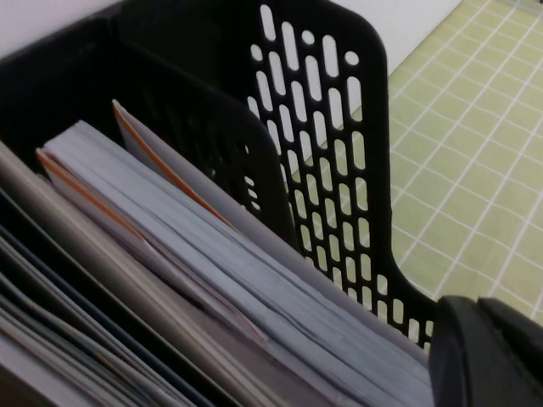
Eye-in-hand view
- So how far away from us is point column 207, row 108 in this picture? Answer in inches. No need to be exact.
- Roughly 9 inches.
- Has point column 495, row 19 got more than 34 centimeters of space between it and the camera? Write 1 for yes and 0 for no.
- 1
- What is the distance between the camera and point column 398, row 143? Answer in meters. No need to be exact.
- Roughly 0.57 meters.
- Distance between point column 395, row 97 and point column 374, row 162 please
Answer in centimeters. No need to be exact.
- Roughly 36 centimeters.
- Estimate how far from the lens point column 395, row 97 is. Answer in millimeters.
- Roughly 618 millimeters.
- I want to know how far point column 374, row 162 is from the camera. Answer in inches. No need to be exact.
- Roughly 11 inches.
